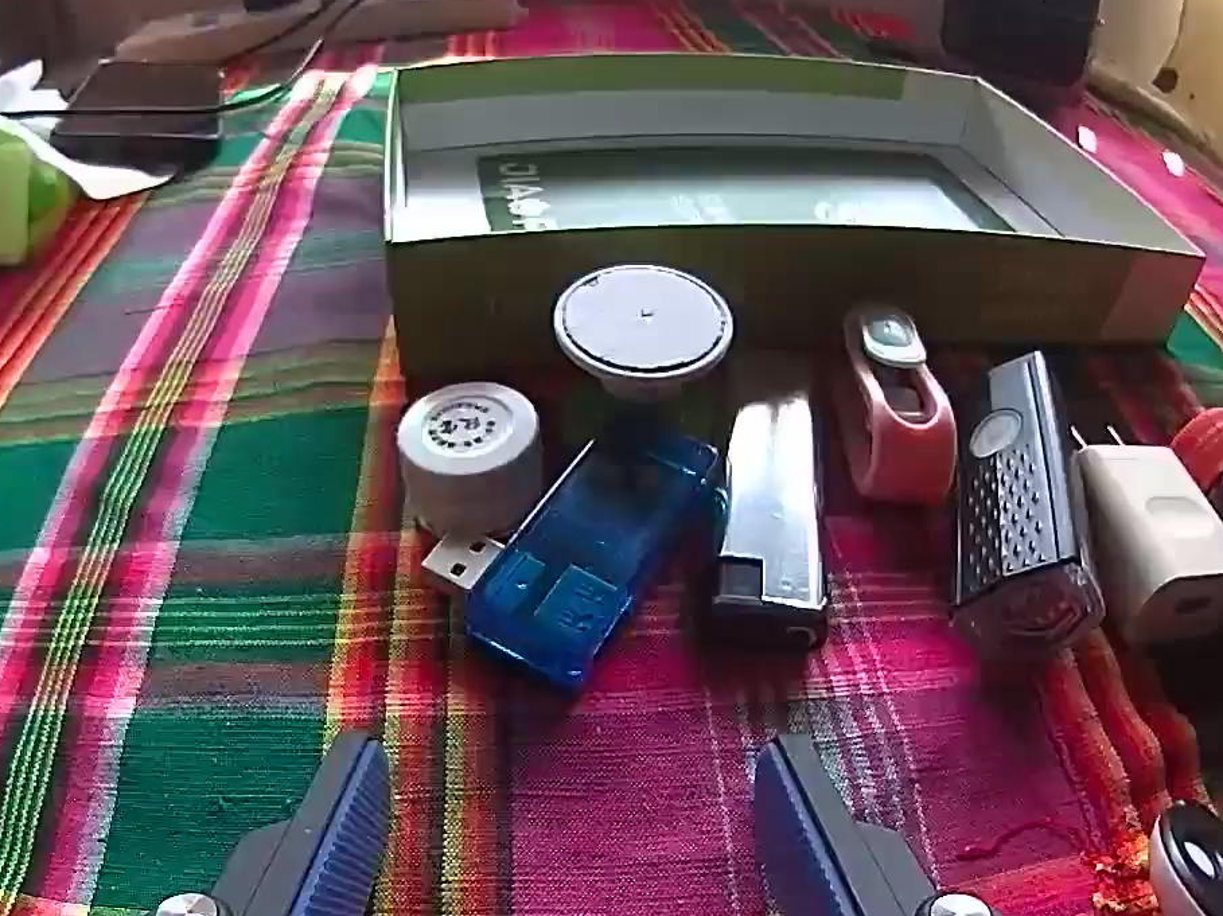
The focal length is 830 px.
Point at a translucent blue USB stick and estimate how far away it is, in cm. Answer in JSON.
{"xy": [598, 540], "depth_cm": 13.9}
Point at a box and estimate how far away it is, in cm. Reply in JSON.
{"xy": [814, 187], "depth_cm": 26.6}
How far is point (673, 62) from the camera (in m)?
0.272
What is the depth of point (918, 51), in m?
0.402
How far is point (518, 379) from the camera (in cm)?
18.9
